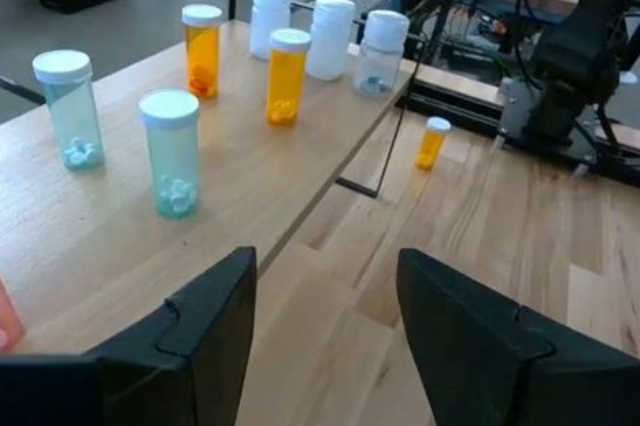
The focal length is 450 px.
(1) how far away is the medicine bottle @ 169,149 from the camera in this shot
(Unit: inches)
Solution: 8.1 inches
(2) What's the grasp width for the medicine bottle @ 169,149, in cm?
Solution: 2.3 centimetres
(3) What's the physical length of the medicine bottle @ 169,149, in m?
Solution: 0.064 metres
